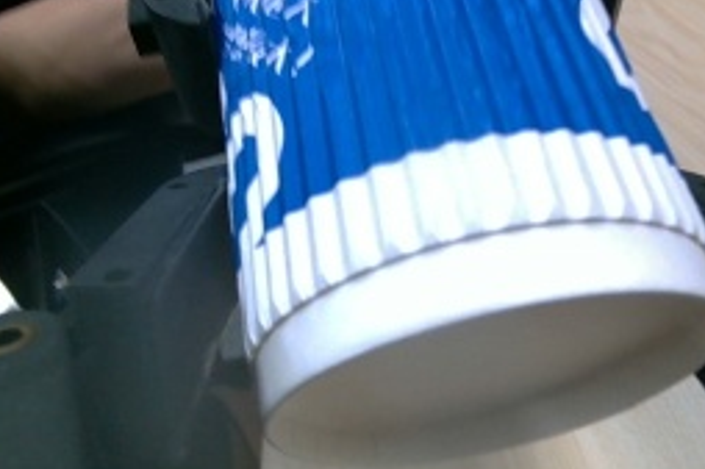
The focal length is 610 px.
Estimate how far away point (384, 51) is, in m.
0.078
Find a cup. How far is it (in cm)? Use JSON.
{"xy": [481, 292], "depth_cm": 6.1}
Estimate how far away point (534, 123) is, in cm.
7.1
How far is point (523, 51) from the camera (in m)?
0.077
